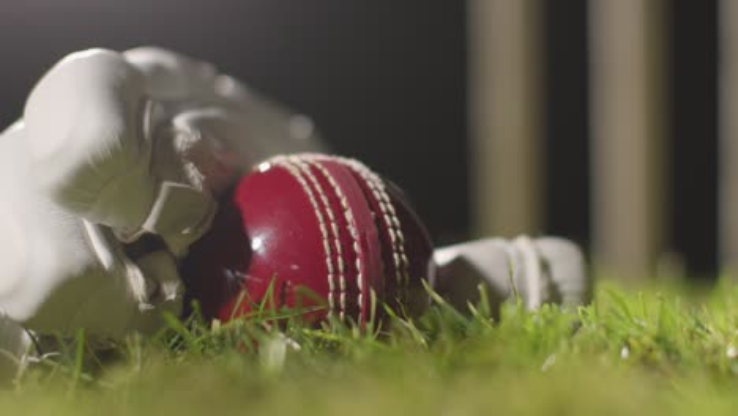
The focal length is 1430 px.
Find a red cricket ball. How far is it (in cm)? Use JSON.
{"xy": [311, 243], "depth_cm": 42.5}
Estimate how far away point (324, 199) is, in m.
0.433
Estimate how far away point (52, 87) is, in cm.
41.4
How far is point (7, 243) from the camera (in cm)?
41.3
